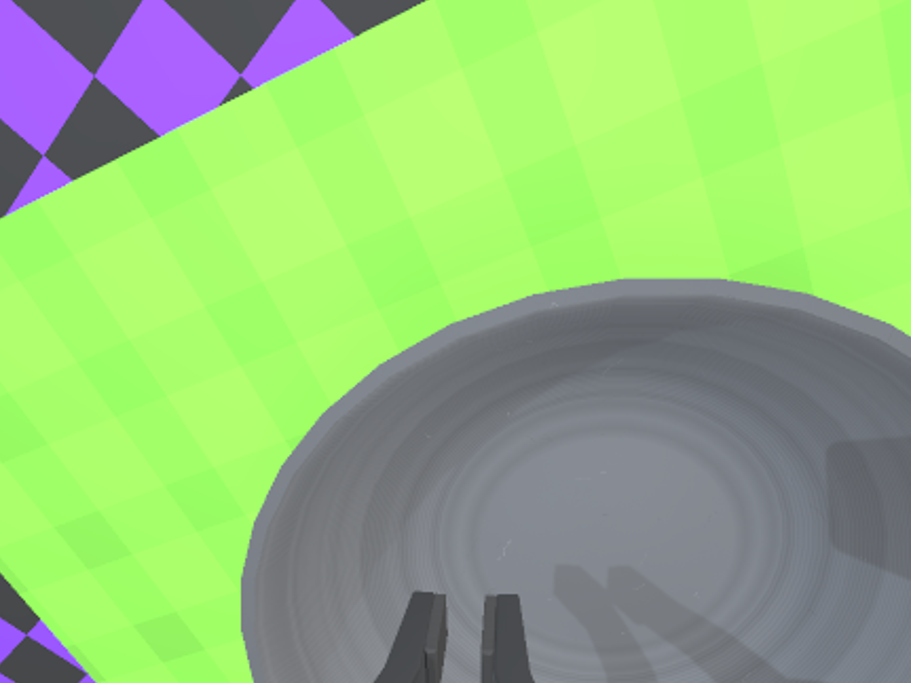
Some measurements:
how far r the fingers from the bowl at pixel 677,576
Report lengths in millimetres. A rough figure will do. I'd put it at 82 millimetres.
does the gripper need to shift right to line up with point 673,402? yes
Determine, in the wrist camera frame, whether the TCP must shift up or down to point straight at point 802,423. Up, in the camera frame.
